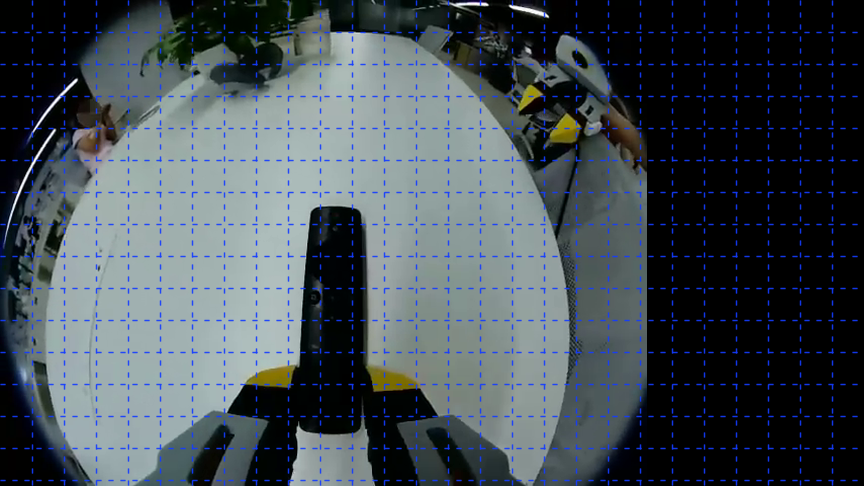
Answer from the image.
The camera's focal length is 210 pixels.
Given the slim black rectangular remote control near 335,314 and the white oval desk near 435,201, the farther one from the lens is the white oval desk.
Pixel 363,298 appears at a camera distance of 15 centimeters.
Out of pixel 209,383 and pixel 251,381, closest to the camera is pixel 251,381.
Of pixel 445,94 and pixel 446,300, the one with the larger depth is pixel 445,94.
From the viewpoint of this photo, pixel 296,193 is 18 centimeters away.
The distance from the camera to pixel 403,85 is 28 centimeters.
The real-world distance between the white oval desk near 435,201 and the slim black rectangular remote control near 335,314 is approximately 14 centimeters.
